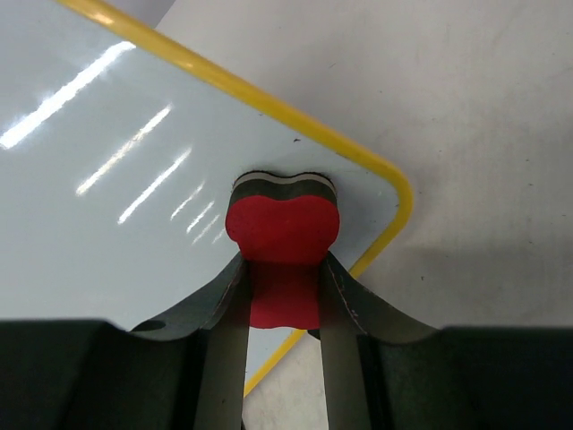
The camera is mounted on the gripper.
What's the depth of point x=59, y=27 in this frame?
10.0 cm
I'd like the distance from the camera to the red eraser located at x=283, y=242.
12.2 cm
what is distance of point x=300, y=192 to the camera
11.4 cm
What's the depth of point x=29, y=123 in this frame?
11.7 cm
